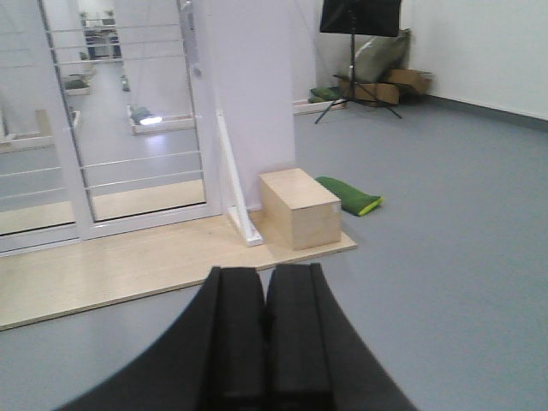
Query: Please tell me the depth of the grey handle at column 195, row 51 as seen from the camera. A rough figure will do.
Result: 174 cm
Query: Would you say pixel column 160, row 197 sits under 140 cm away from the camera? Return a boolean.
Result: False
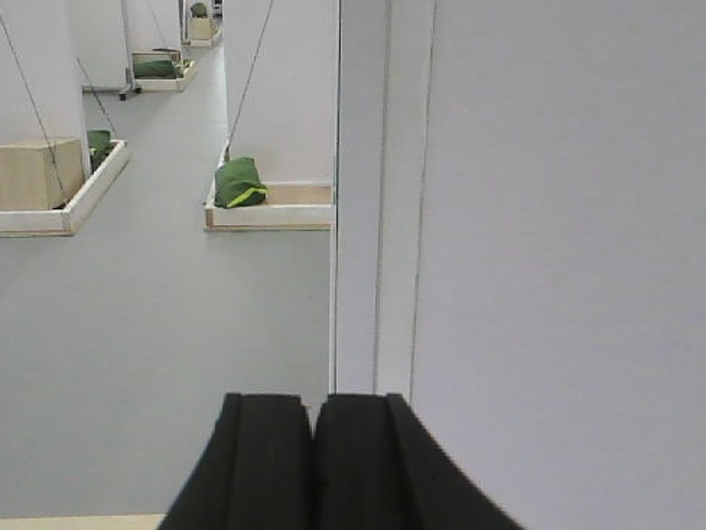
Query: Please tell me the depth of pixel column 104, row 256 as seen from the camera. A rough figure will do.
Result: 258 cm
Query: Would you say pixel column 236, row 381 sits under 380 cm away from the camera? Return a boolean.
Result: True
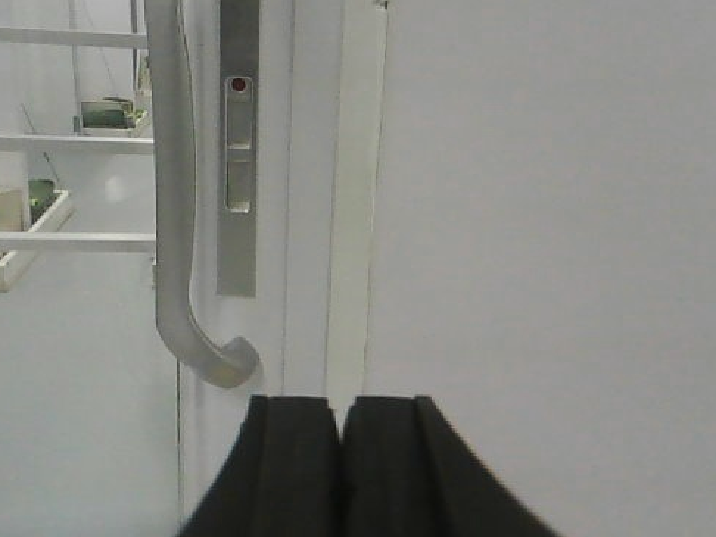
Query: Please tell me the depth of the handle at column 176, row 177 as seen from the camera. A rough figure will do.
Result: 43 cm
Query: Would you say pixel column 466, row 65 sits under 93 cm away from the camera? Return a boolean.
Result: True
